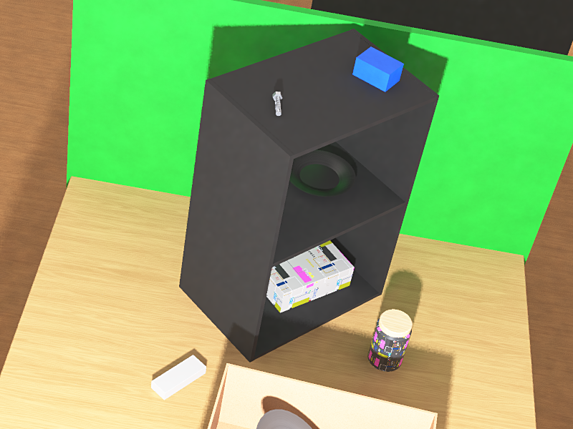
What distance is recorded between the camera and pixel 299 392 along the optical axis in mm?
2276

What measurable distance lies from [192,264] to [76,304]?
254 mm

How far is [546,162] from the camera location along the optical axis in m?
2.680

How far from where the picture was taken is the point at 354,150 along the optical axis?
2.581 metres

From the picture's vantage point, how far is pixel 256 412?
7.667 feet

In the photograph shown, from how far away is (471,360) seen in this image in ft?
8.511

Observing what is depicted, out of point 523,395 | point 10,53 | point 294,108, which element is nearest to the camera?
point 294,108

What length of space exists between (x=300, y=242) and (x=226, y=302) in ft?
0.737

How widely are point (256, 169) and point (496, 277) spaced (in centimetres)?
81.3

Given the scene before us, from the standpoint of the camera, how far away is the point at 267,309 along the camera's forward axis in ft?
8.536

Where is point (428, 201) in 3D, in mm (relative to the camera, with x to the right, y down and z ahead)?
(324, -30, 2785)

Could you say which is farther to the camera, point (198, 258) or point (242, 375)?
point (198, 258)

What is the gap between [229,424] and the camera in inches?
93.36

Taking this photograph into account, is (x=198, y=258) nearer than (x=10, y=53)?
Yes

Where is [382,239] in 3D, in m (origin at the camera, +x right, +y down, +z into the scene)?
(0.206, 0.054, 2.612)

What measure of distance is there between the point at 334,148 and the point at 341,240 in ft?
0.781

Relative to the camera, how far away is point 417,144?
2418mm
